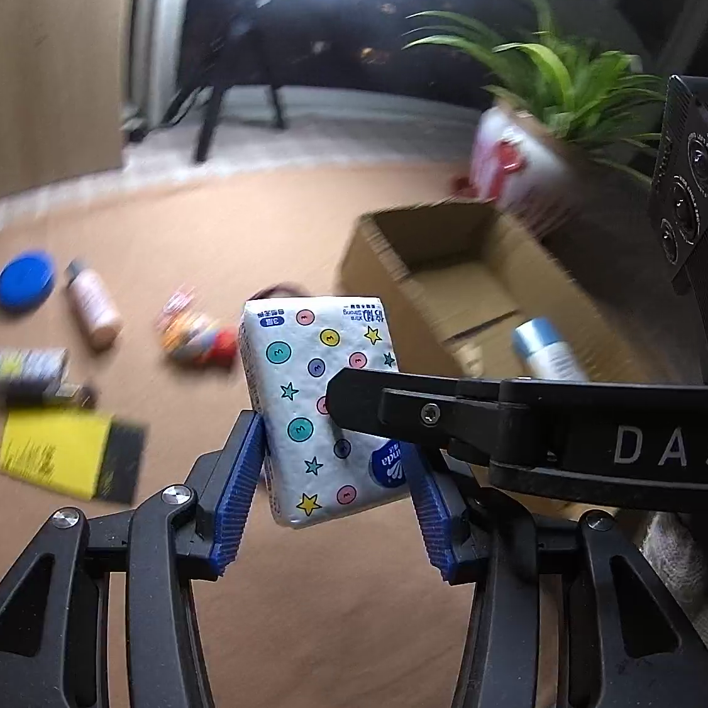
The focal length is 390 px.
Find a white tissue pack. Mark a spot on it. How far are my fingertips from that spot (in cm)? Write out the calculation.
Where the fingertips would meet: at (332, 420), depth ≈ 13.1 cm
White tissue pack: at (312, 393), depth ≈ 12.1 cm
Ahead = object depth - fingertip depth = 12.1 - 13.1 = -1.0 cm
Right of the fingertips ≈ -0.6 cm
Down from the fingertips ≈ -1.1 cm
Straight-line distance = √(ahead² + right² + down²) = √((-1.0)² + (-0.6)² + (-1.1)²) = 1.6 cm
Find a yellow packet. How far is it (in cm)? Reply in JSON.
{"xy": [61, 454], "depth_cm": 17.0}
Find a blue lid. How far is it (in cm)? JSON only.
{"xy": [24, 280], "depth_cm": 21.5}
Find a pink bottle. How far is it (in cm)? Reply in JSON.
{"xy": [92, 302], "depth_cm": 21.6}
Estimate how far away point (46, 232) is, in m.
0.259
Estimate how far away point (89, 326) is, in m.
0.210
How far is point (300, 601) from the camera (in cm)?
16.2
